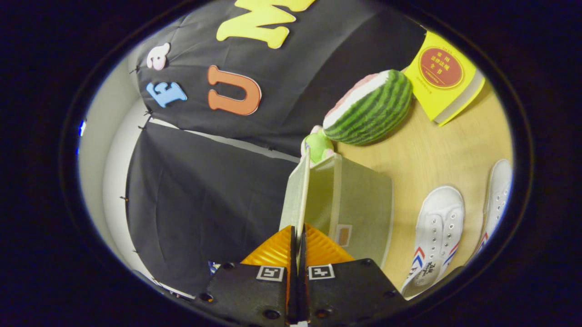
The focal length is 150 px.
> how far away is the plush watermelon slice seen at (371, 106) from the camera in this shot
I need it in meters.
0.241 m.
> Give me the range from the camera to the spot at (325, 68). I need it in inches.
15.8 in.
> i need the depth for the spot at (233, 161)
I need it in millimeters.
955 mm.
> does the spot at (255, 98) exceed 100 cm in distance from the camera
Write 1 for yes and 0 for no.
0
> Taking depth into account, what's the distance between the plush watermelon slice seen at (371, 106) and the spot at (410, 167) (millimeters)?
167 mm.
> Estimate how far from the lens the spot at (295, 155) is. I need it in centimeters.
108.7 cm.
